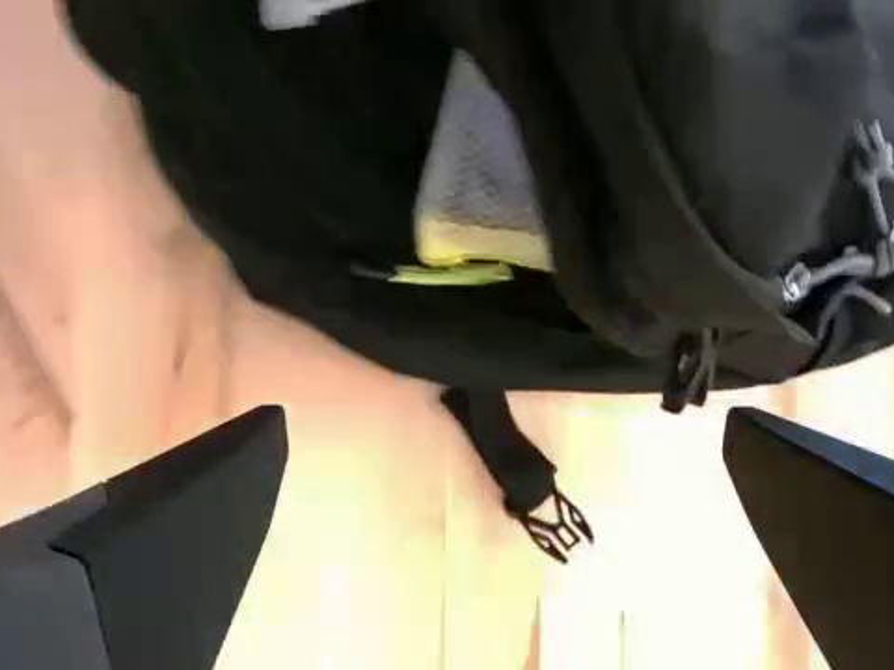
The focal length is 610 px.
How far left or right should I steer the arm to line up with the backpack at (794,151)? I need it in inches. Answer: 2.4 in right.
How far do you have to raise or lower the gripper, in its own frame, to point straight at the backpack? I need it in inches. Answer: 1.9 in up.
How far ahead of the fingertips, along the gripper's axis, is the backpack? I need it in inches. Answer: 1.7 in.
